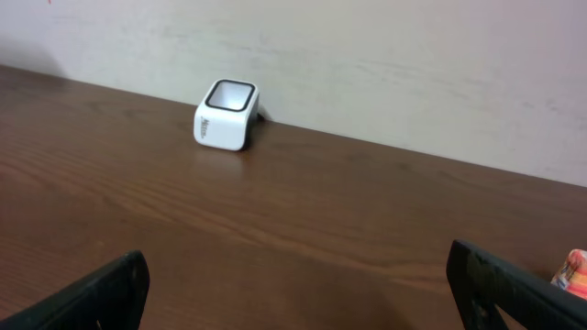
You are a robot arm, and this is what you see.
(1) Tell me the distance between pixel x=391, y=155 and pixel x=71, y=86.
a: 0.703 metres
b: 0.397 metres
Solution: a: 0.703 metres
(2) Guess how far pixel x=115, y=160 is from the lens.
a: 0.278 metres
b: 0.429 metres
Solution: b: 0.429 metres
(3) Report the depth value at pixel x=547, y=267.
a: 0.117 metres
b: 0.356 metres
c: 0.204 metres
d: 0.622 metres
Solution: b: 0.356 metres
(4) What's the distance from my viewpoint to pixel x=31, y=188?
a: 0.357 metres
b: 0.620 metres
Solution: a: 0.357 metres
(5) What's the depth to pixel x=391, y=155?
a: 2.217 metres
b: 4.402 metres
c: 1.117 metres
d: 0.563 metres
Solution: d: 0.563 metres
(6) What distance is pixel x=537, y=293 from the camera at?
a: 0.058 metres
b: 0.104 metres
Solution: a: 0.058 metres
